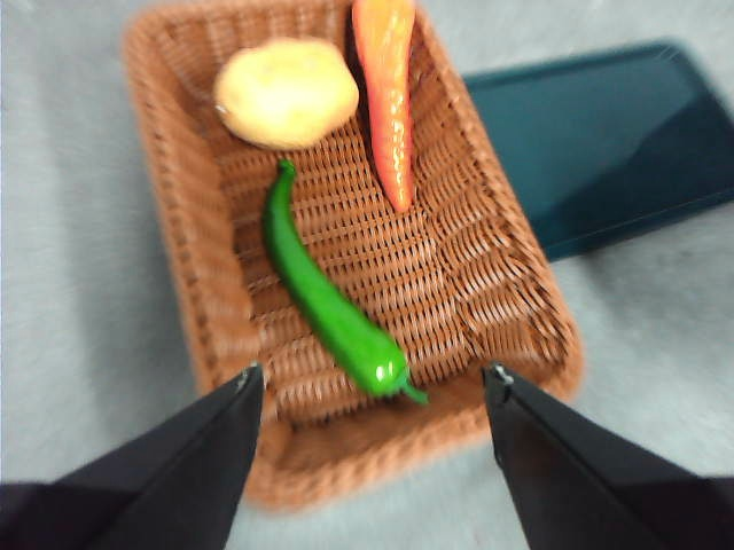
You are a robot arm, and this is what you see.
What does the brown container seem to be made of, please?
Woven wicker or a wicker-like material
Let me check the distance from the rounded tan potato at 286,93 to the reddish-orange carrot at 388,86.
68mm
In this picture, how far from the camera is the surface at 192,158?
306mm
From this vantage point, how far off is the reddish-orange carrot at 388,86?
331mm
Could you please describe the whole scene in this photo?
A brown woven basket sits on a grey surface, holding a long green pepper, an orange carrot and a rounded tan potato. A dark, flat, rectangular tray-like object lies beside the basket. Two black gripper fingers reach in from the bottom corners.
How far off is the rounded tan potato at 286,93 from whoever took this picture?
302mm
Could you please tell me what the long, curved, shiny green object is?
A green chili pepper
